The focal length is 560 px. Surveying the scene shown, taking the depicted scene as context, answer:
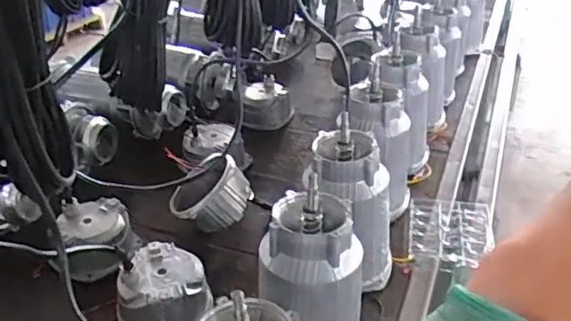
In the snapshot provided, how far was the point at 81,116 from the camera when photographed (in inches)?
43.75

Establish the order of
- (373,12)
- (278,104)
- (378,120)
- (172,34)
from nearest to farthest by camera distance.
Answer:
(378,120) < (278,104) < (172,34) < (373,12)

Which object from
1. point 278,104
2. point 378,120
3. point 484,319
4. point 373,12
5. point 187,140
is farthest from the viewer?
point 373,12

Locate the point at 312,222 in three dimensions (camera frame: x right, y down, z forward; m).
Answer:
(0.031, 0.071, 0.636)

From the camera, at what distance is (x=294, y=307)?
0.630 m

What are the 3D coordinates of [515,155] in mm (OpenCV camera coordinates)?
(1127, -24, 2754)

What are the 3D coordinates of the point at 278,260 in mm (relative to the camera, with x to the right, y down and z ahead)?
(-7, 111, 624)

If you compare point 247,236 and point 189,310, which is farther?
point 247,236

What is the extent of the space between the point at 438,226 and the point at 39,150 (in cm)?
66.8

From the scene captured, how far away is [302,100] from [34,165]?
3.289ft

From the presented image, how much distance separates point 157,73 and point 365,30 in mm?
1232

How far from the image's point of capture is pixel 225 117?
1374mm

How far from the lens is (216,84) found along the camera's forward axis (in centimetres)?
133.5

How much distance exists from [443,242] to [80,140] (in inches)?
27.00

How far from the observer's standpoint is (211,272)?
0.874 metres

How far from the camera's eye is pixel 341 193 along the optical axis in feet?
2.463

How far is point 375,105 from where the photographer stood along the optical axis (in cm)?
89.5

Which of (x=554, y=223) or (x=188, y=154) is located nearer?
(x=554, y=223)

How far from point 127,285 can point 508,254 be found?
23.15 inches

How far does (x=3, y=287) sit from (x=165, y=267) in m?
0.290

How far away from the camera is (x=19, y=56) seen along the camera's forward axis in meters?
0.441

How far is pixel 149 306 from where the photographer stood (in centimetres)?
74.0

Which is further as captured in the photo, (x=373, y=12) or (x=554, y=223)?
(x=373, y=12)
